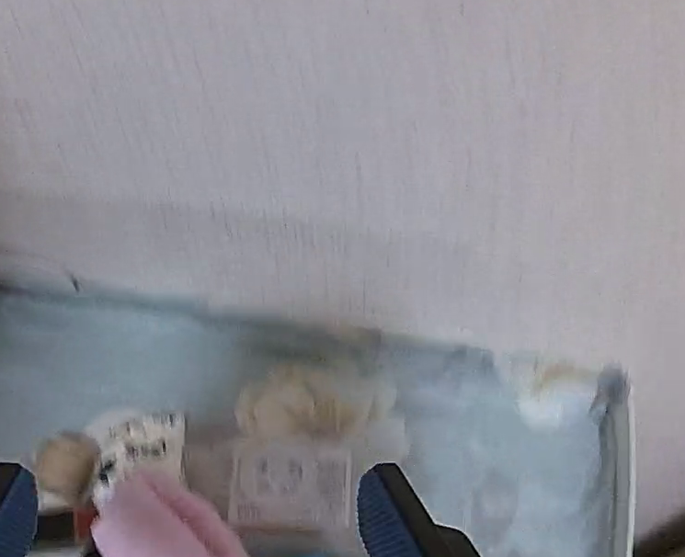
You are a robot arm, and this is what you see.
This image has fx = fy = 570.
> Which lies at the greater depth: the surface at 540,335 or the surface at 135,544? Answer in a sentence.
The surface at 540,335 is further away.
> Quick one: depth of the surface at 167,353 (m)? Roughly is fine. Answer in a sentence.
It's 0.35 metres away.
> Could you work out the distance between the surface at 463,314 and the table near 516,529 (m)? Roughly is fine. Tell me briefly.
Straight line: 0.12 metres.
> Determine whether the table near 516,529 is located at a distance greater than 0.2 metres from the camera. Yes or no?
yes
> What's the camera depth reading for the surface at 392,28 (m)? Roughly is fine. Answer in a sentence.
The depth is 0.19 metres.
